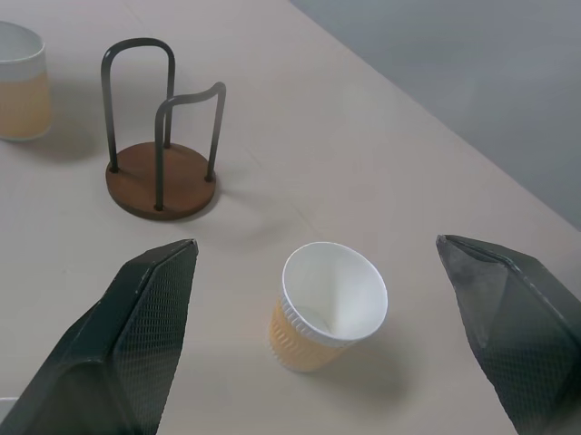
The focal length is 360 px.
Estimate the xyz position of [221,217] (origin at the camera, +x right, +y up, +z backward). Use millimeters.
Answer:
(-64, -1, -364)

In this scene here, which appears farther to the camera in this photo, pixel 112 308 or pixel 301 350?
pixel 301 350

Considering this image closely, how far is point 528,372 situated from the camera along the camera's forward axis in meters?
0.067

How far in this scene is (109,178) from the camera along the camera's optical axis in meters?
0.340

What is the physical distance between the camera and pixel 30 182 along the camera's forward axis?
320mm

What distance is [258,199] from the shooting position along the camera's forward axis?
396 millimetres

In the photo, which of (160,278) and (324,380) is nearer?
(160,278)

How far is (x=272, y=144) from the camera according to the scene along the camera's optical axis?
0.467 m

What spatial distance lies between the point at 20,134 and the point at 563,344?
427 millimetres

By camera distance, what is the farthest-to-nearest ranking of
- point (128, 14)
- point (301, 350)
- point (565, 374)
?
1. point (128, 14)
2. point (301, 350)
3. point (565, 374)

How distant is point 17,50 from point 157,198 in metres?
0.188

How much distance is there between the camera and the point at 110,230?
1.031ft

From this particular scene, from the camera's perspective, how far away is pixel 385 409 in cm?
28.5

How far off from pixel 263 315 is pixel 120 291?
25.1 cm

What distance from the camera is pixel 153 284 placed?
0.234 feet

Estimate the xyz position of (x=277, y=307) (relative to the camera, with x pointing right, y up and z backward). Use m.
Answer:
(-0.006, -0.065, -0.256)

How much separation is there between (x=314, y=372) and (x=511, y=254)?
0.802 ft
